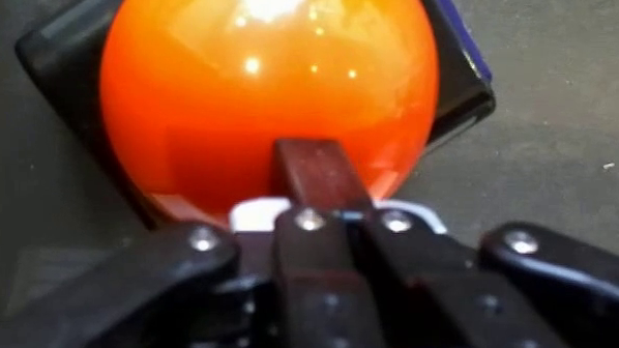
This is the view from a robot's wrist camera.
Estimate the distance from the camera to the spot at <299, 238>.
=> 129 mm
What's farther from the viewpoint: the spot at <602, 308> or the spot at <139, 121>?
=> the spot at <139, 121>
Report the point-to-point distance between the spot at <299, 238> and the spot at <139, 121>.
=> 64 mm
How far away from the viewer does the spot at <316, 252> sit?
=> 126 mm
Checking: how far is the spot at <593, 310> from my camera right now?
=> 120 mm
